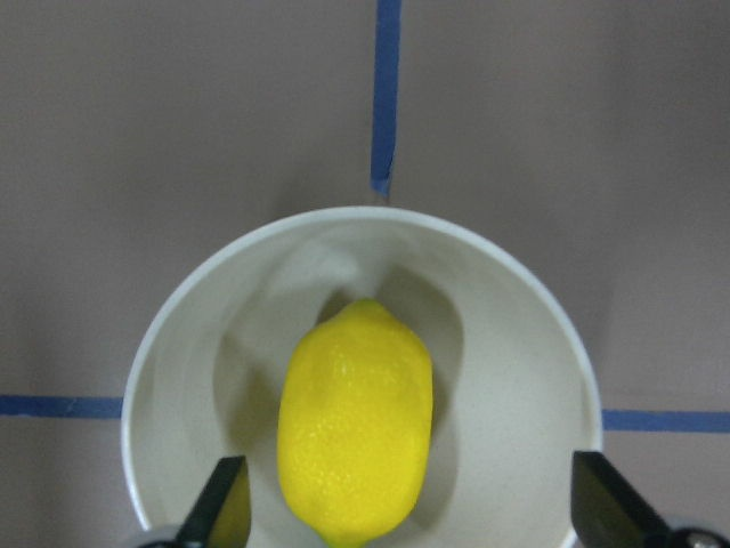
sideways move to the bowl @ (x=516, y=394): right by 0.045 m
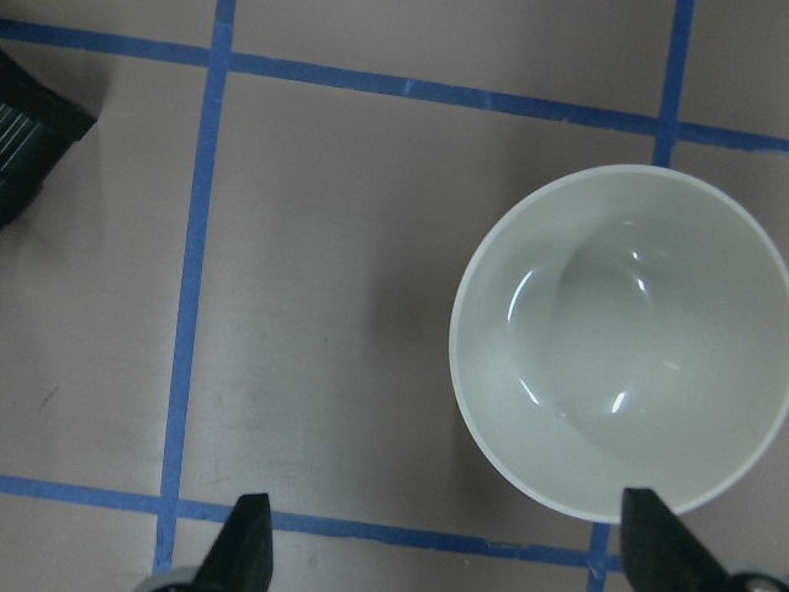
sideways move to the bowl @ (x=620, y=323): right by 0.107 m
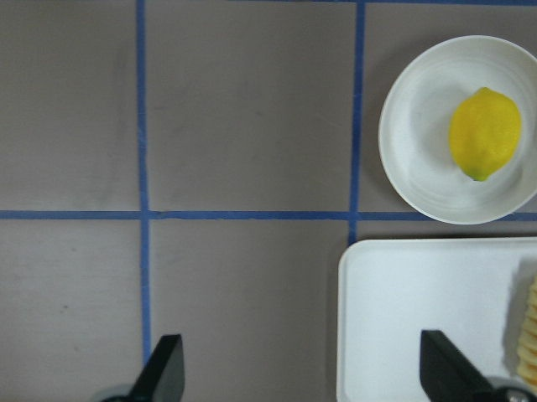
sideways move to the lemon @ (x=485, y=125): right by 0.199 m
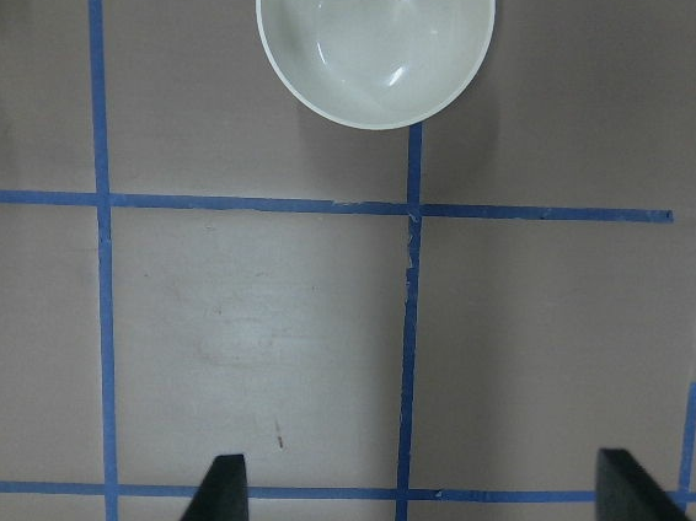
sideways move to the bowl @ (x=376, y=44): left by 0.012 m
